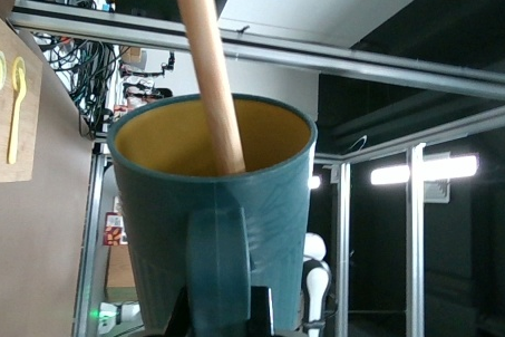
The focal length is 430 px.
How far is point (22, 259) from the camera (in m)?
0.919
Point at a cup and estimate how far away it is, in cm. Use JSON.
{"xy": [214, 236], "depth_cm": 12.8}
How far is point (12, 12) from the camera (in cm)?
67.7
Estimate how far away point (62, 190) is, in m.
1.297
